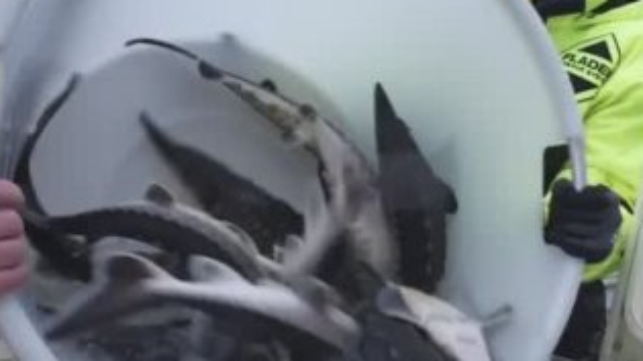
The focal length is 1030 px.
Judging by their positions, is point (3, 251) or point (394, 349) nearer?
point (3, 251)

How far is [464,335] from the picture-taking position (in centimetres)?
136

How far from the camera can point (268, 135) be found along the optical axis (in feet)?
5.19

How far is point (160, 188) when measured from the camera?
1544mm

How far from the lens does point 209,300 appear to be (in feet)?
4.26

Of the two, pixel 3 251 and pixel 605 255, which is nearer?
pixel 3 251

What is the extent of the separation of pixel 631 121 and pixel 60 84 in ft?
3.07

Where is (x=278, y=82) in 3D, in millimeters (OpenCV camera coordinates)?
(-63, -149, 1573)

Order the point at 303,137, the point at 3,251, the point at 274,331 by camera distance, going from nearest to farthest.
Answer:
the point at 3,251 < the point at 274,331 < the point at 303,137

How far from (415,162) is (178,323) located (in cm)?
43

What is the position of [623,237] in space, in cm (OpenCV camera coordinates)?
(49, 9, 162)

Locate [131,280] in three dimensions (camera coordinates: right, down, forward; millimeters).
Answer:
(-228, 121, 1292)

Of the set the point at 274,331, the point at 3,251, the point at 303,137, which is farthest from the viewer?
the point at 303,137

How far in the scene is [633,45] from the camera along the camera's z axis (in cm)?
176

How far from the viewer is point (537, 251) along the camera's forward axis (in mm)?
1453

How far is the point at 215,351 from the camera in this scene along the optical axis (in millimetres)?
1322

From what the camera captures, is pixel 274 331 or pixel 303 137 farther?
pixel 303 137

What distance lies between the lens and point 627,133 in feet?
5.66

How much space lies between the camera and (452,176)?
5.06ft

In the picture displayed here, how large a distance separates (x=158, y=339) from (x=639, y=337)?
758 millimetres

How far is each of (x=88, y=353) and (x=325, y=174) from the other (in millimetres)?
445

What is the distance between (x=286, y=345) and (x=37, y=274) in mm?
308

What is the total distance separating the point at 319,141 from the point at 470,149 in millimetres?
227
